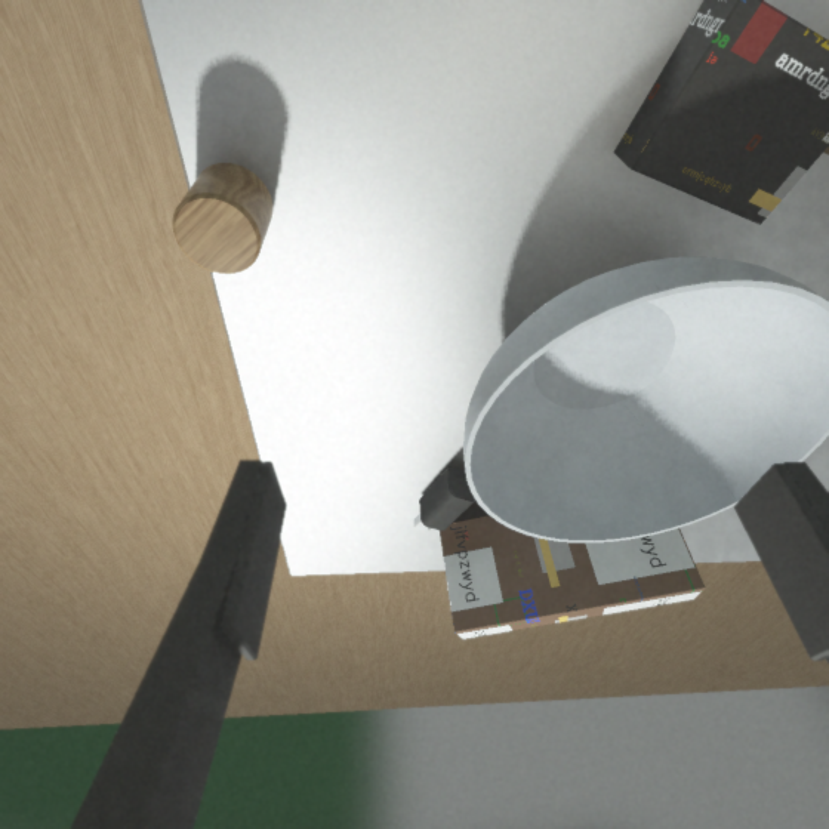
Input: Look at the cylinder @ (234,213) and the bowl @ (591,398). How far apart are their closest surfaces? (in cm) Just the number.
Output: 10.8
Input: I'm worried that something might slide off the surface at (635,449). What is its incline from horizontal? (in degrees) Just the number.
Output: 44
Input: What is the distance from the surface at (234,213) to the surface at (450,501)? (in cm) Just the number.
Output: 22.4
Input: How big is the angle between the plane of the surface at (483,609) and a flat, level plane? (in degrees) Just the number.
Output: 78
